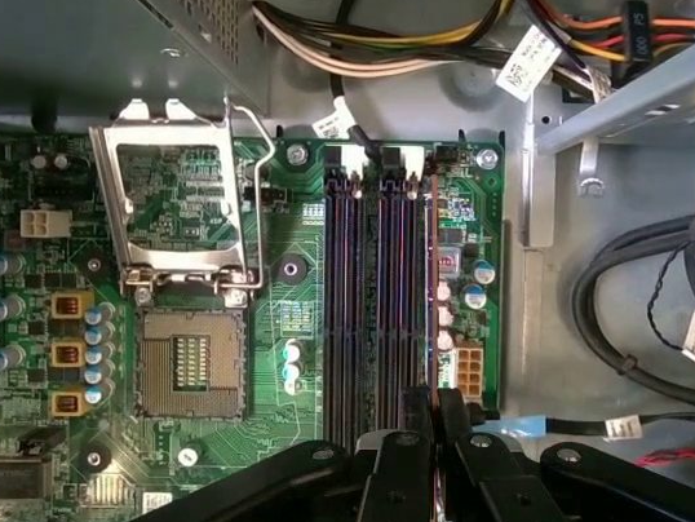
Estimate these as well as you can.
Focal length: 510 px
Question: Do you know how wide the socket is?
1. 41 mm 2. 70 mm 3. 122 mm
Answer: 1.

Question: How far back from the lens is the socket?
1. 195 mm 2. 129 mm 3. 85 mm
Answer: 1.

